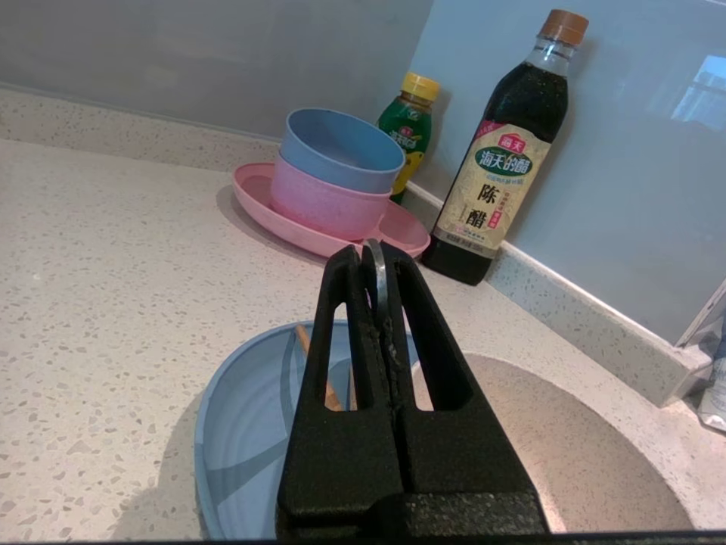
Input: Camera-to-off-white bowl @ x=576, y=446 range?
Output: The range from the camera to the off-white bowl @ x=576, y=446 is 227 millimeters.
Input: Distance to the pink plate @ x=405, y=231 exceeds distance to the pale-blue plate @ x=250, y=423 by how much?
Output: The pink plate @ x=405, y=231 is farther from the camera than the pale-blue plate @ x=250, y=423 by 317 millimeters.
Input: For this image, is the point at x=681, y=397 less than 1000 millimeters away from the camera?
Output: yes
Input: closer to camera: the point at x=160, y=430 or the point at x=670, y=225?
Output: Comparing how far the point at x=160, y=430 and the point at x=670, y=225 are from the camera, the nearer is the point at x=160, y=430.
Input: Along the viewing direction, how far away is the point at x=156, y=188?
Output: The range from the camera to the point at x=156, y=188 is 436 millimeters.
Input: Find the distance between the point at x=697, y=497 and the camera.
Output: The range from the camera to the point at x=697, y=497 is 311 millimeters.
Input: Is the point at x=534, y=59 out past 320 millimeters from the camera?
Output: yes
